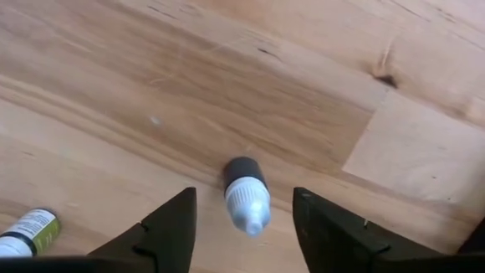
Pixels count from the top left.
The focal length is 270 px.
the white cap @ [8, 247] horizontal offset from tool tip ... left: 10.4 cm
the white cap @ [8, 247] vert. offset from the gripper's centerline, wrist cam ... down: 2.5 cm
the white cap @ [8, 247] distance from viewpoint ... 11.8 cm
